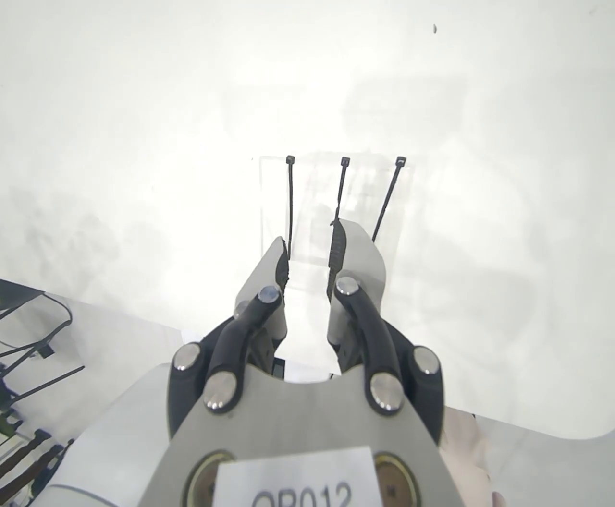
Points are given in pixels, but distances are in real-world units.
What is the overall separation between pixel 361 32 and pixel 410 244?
14.5 centimetres

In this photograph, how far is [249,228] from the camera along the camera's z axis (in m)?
0.20

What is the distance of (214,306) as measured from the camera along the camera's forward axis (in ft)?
0.80

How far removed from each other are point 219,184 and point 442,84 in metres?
0.18

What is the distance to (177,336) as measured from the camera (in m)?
1.50

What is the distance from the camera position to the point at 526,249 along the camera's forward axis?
151mm

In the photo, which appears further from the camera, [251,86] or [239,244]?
[239,244]

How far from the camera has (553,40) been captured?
0.12 m

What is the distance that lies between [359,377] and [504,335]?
0.586 feet

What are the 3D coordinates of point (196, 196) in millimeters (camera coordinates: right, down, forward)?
(-110, -44, 206)

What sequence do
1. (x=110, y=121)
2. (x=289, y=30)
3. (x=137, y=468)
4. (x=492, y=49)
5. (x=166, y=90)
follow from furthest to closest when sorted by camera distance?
(x=137, y=468) > (x=110, y=121) > (x=166, y=90) > (x=289, y=30) > (x=492, y=49)

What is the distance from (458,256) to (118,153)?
12.78 inches

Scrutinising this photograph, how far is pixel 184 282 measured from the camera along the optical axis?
246 mm

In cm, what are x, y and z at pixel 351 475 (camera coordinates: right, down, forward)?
(1.0, 6.1, 5.6)

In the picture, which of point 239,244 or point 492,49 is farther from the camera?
point 239,244

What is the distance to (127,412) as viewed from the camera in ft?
1.24

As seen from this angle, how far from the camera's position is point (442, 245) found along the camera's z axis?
0.16 metres
